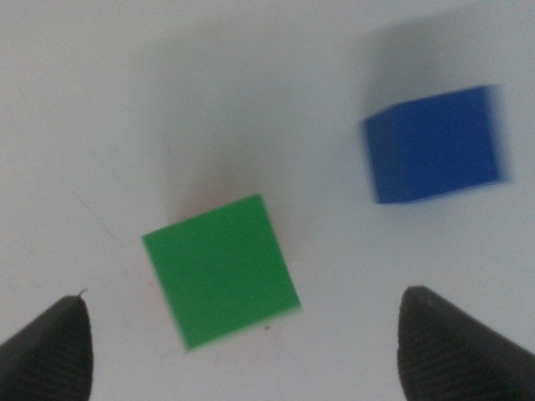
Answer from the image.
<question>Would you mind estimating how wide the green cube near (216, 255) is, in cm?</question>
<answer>approx. 4.9 cm</answer>
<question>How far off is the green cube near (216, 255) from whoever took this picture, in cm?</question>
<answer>approx. 20.3 cm</answer>
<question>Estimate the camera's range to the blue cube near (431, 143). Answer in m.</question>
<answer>approx. 0.252 m</answer>
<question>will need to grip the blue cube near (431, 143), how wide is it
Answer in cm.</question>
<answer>approx. 6.4 cm</answer>
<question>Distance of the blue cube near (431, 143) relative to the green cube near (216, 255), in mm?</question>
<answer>approx. 128 mm</answer>
